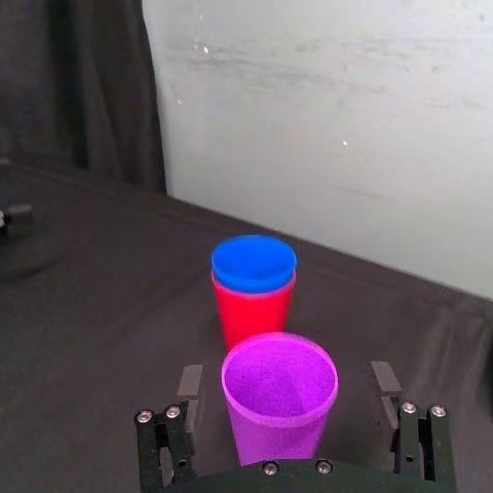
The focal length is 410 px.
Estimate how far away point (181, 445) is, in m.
0.14
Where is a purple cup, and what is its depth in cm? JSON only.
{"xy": [280, 380], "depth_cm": 26.4}
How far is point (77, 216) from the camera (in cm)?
56.7
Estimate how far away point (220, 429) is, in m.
0.28
